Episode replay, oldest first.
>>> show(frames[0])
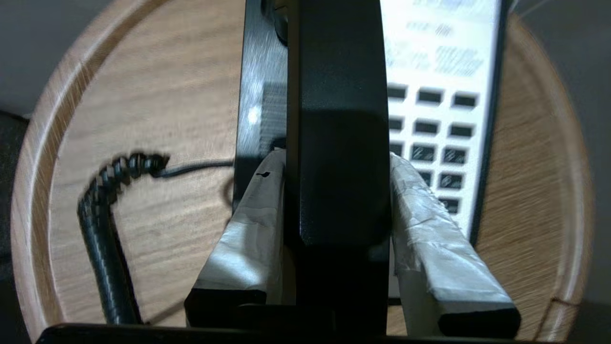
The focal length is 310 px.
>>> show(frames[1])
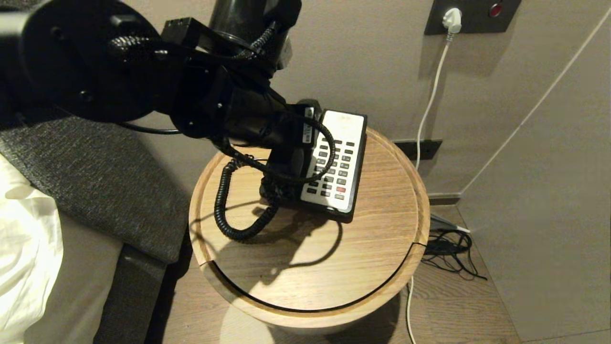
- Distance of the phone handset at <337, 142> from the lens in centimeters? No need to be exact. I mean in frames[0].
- 10cm
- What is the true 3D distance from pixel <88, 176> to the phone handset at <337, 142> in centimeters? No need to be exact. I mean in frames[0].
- 19cm
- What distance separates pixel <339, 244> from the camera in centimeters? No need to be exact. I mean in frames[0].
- 9cm
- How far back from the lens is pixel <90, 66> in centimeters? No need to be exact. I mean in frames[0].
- 20cm
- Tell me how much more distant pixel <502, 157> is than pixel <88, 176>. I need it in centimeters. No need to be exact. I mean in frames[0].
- 4cm
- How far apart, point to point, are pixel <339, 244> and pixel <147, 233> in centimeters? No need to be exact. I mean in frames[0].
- 17cm
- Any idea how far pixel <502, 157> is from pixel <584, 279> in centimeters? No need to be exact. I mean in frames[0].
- 11cm
